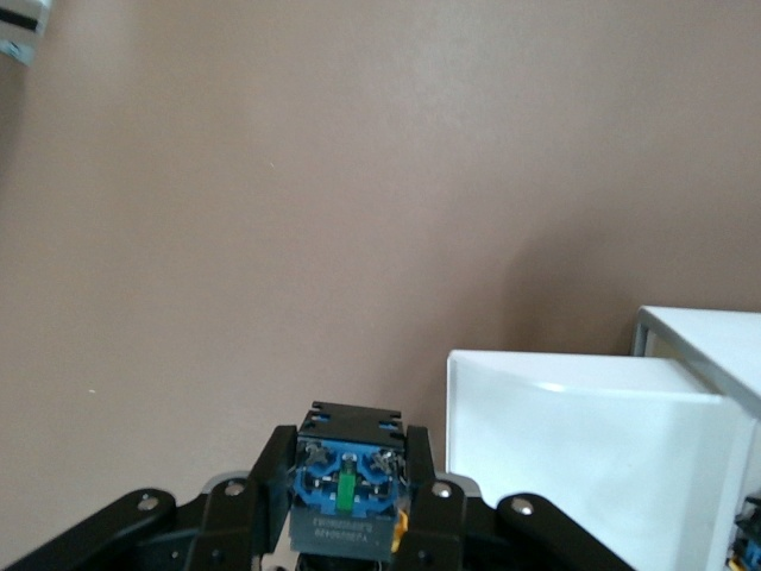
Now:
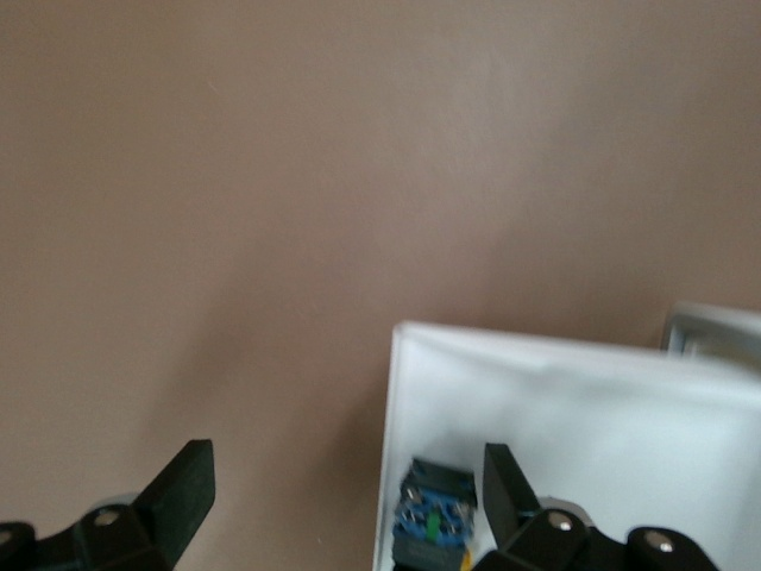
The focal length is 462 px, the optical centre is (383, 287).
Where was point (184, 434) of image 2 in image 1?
[284, 426]
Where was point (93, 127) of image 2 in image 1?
[178, 203]
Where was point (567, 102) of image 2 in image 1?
[555, 164]
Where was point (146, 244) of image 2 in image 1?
[236, 290]
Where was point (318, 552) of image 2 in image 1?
hidden
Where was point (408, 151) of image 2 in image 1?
[436, 207]
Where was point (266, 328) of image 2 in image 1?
[339, 345]
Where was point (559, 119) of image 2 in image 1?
[549, 176]
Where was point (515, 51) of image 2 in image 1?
[513, 127]
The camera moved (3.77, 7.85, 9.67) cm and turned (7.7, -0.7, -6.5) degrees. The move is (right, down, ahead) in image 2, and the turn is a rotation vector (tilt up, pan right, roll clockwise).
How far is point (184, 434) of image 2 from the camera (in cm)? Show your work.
Match in image 1: (284, 426)
Lens distortion: small
Without the rotation = (284, 426) rotated by (-7.7, 0.7, 6.5) degrees = (266, 484)
Parallax in x = 266 - 184 = 82 px
Pixels from centre = 266 - 383 = -117 px
Depth = (focal length × move right - pixels from centre × move ahead) / parallax = (462 × 3.77 - (-117) × 9.67) / 82 = (1741.74 - (-1131.39)) / 82 = 2873.13 / 82 = 35.0 cm
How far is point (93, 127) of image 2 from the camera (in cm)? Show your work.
Match in image 1: (178, 203)
Lens distortion: small
Without the rotation = (178, 203) rotated by (-7.7, 0.7, 6.5) degrees = (195, 244)
Parallax in y = 244 - 127 = 117 px
Pixels from centre = 244 - 287 = -43 px
Depth = (focal length × move down - pixels from centre × move ahead) / parallax = (462 × 7.85 - (-43) × 9.67) / 117 = (3626.7 - (-415.81)) / 117 = 4042.51 / 117 = 34.6 cm
